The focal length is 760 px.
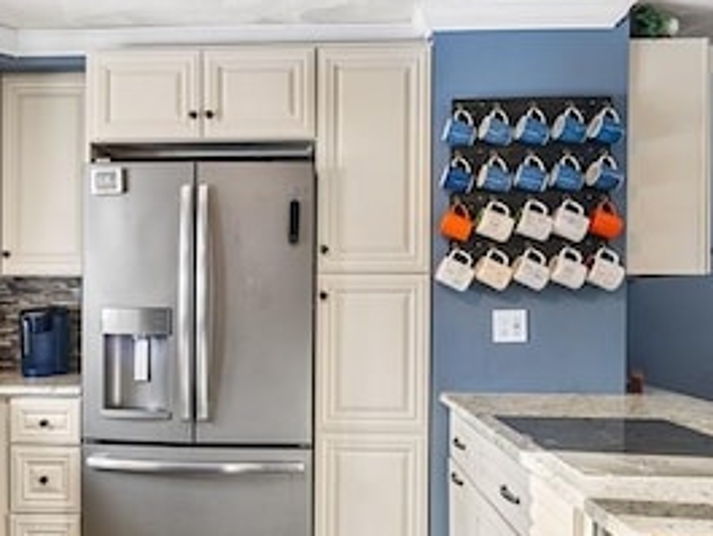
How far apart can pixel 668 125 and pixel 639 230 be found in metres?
0.40

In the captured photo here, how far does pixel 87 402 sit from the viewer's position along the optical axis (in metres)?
2.73

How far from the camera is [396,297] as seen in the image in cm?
288

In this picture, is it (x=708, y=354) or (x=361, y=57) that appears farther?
(x=708, y=354)

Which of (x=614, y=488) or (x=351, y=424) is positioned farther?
(x=351, y=424)

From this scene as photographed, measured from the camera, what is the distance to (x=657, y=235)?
289 cm

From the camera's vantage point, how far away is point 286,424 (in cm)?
275

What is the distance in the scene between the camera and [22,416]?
109 inches

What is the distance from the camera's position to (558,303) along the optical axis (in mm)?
2897

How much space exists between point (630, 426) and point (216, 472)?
1.41 metres

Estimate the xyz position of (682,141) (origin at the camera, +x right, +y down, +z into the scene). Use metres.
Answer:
(1.16, -0.45, 2.91)

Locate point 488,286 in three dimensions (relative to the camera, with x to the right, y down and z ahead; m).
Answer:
(0.47, 0.08, 2.86)

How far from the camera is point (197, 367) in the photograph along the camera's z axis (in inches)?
106

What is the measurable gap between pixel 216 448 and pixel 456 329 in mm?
996

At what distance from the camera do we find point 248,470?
272 cm

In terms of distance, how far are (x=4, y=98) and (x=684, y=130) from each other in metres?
2.73

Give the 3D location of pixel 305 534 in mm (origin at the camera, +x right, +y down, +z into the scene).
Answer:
(-200, 990, 2747)

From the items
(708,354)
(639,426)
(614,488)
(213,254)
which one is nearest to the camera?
(614,488)

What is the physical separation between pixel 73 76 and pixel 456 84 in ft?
5.30

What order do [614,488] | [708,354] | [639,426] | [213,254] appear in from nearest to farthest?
[614,488] → [639,426] → [213,254] → [708,354]

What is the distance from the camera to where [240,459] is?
2718 millimetres

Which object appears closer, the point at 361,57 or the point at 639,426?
the point at 639,426

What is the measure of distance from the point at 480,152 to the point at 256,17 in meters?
0.97
